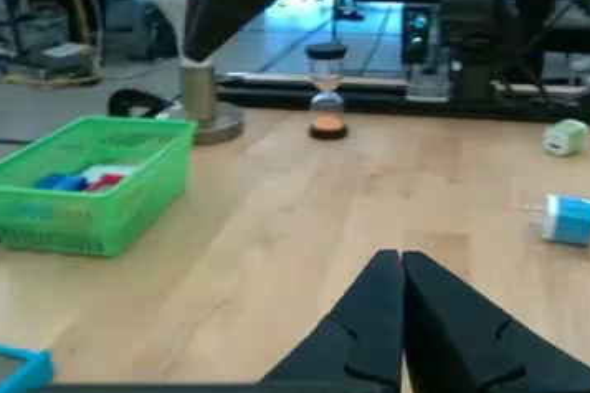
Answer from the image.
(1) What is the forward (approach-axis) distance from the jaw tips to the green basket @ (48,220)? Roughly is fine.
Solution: 23 cm
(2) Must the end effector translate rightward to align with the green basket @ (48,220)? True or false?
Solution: false
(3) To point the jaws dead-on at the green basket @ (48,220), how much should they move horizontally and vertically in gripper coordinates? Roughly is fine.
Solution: left by 21 cm and down by 9 cm
